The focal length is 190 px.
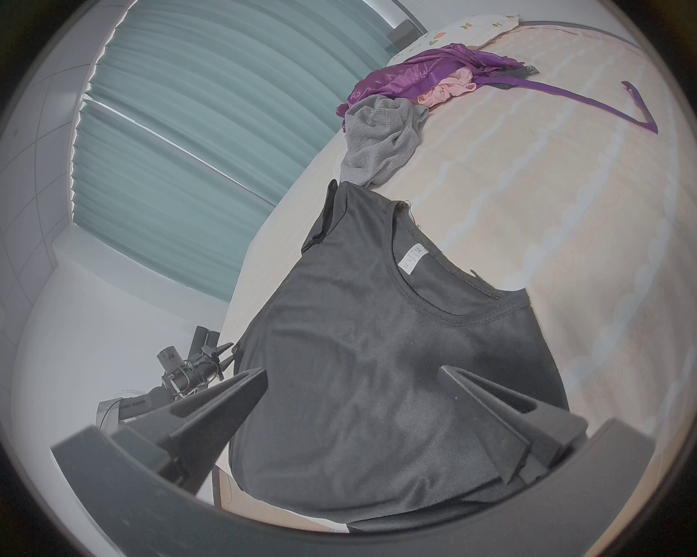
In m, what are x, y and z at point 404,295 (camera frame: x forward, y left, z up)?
(0.179, -0.055, -0.016)

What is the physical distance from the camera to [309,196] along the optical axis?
2.051 feet

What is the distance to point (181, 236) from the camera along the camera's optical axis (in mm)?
1529

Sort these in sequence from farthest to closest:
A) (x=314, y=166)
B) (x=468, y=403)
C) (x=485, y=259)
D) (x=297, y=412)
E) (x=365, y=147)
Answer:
(x=314, y=166)
(x=365, y=147)
(x=297, y=412)
(x=485, y=259)
(x=468, y=403)

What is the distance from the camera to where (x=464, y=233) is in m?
0.161

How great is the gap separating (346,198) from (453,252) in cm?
23.3

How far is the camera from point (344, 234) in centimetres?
30.6

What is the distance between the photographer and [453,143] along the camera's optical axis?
8.42 inches

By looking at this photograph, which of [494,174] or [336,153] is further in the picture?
[336,153]

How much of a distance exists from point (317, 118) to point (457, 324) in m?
1.570

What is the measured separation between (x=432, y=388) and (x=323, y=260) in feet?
0.846

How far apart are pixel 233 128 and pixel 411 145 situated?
150.0 centimetres

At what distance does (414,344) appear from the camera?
0.493ft

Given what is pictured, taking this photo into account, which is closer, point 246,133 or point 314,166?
point 314,166

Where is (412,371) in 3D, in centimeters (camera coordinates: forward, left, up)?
(14.0, -5.3, -7.6)

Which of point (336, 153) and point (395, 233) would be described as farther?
point (336, 153)

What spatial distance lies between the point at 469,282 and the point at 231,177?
177.4 centimetres

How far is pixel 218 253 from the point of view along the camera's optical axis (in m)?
1.785

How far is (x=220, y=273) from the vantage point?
1982 millimetres

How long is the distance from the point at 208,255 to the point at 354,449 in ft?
7.552

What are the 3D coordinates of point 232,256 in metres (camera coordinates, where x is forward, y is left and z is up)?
(1.847, 1.281, 0.246)

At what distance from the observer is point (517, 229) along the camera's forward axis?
0.397ft

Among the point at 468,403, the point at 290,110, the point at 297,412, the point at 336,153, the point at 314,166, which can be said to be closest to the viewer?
the point at 468,403
